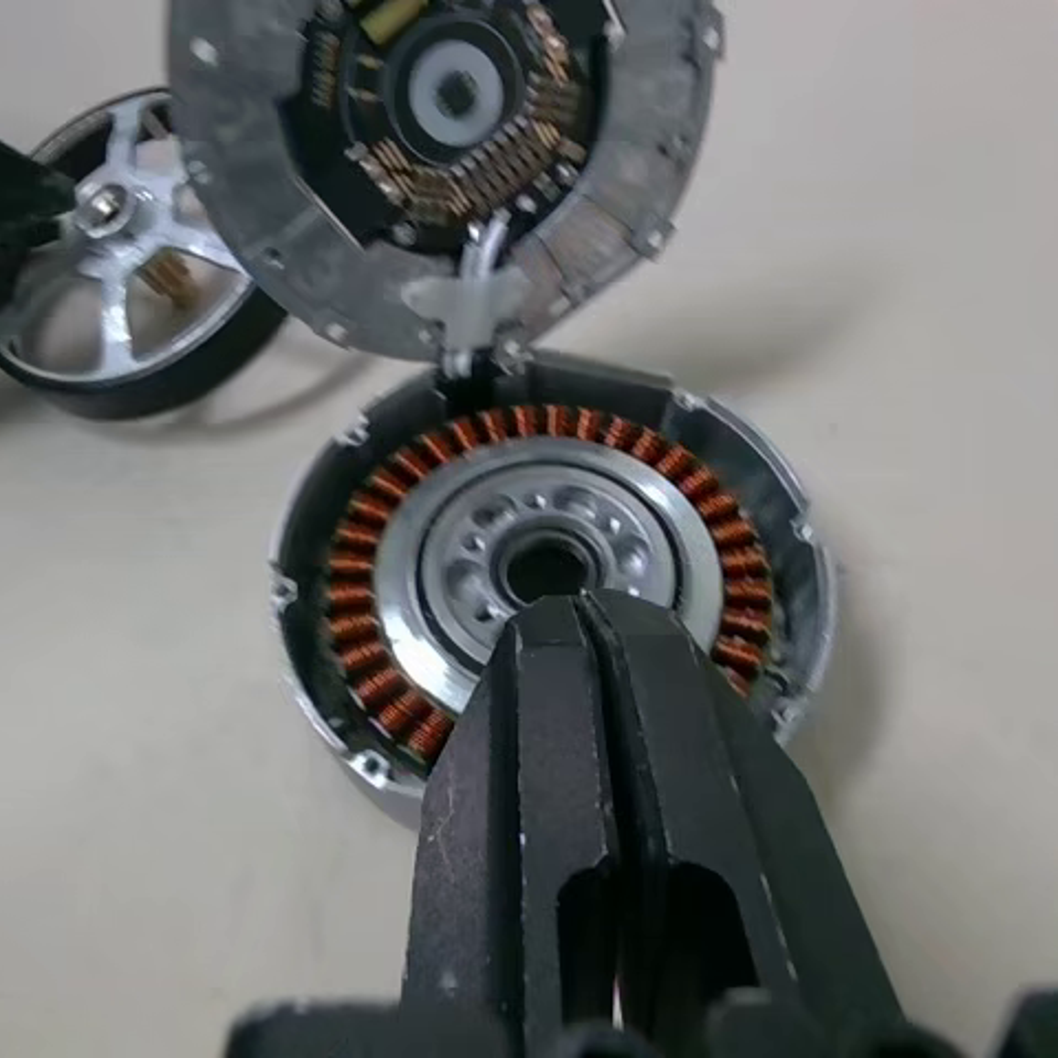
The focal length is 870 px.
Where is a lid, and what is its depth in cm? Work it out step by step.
Pixel: (433, 175)
Opposite edges: (195, 185), (684, 185)
Apparent span = 684 - 195 = 489 px
Actual span ≈ 8.8 cm
Depth = focal length · actual span / apparent span = 870 · 8.8 / 489 = 15.7 cm
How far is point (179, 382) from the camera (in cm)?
19.5
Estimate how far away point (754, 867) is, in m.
0.061
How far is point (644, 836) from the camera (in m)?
0.064
